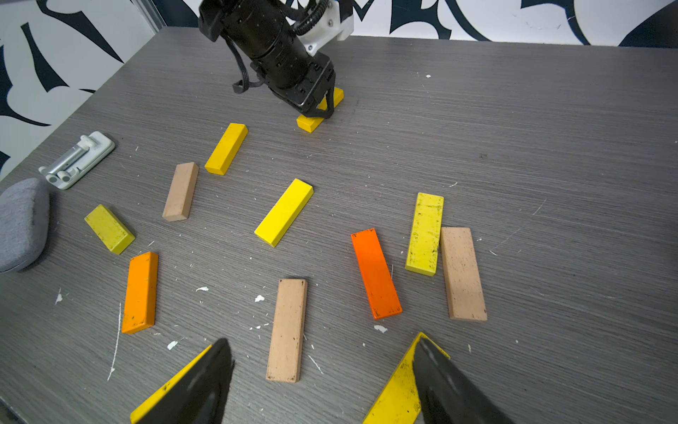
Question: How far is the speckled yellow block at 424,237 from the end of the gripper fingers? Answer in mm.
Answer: 196 mm

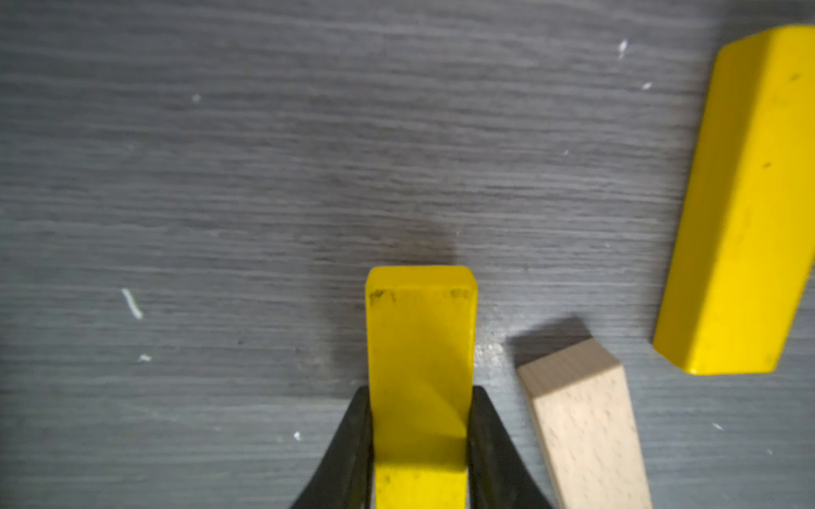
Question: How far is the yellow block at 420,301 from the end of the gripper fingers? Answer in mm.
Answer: 44 mm

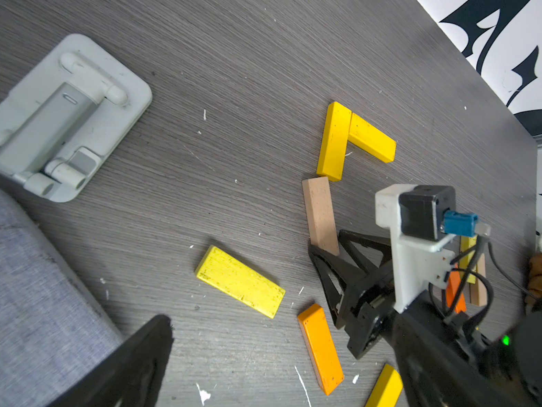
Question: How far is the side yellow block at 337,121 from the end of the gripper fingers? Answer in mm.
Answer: 248 mm

